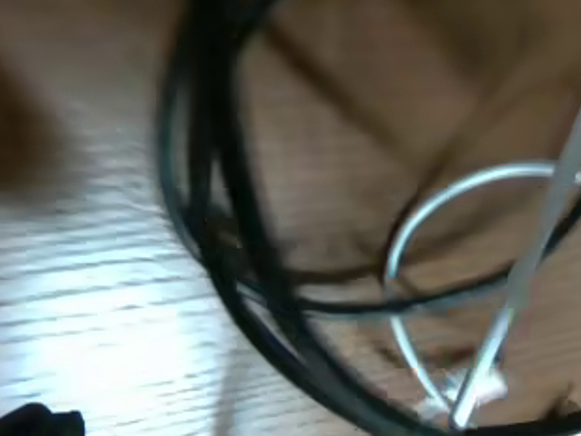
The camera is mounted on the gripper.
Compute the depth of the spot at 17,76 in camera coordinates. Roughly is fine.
12 centimeters

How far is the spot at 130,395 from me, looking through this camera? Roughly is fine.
15 centimeters

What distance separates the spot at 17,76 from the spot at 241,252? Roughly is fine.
6 centimeters

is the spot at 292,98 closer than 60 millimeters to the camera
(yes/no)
no

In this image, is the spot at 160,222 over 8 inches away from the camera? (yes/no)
no

